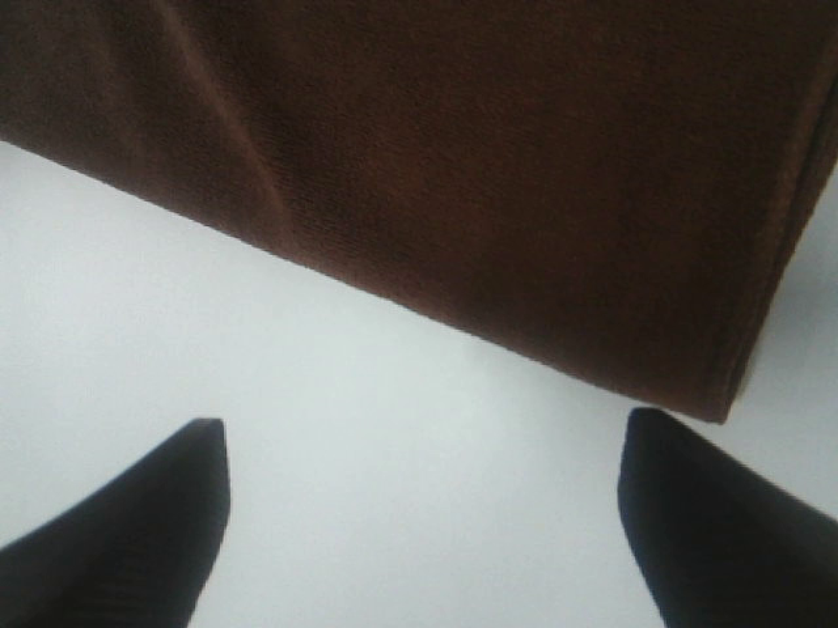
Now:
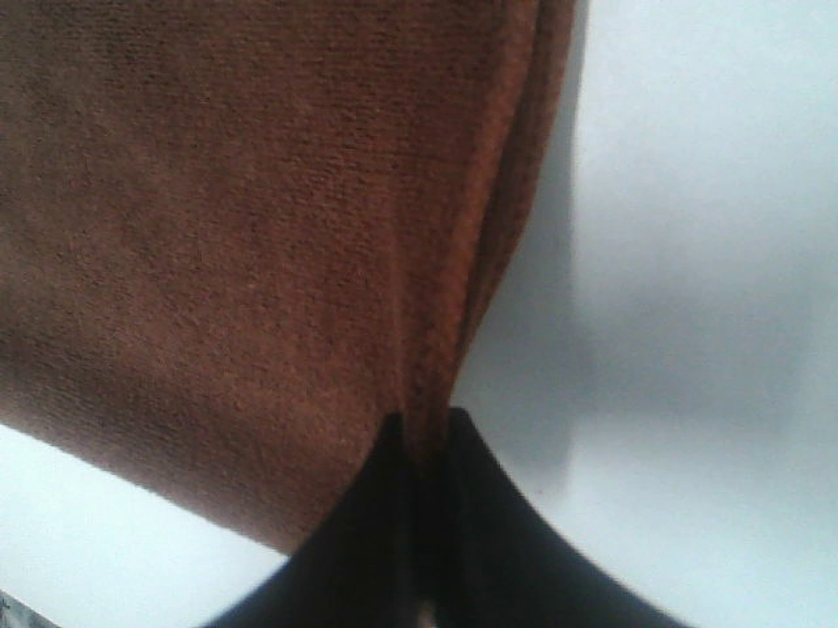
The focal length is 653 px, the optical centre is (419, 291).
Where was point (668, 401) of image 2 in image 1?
out of view
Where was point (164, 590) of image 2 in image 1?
out of view
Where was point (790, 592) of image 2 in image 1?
out of view
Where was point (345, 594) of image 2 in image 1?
on the gripper
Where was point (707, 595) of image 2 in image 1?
out of view
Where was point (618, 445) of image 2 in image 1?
out of view
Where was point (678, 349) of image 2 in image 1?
out of view
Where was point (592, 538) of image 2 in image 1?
out of view
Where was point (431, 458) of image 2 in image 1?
on the gripper
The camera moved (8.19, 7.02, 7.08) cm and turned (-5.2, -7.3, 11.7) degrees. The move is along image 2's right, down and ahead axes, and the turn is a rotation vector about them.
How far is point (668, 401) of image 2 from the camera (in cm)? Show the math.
Same point in image 1: out of view, so can't triangulate
Estimated depth ≈ 11.9 cm
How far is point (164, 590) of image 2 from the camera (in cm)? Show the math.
Same point in image 1: out of view, so can't triangulate
Estimated depth ≈ 22.9 cm
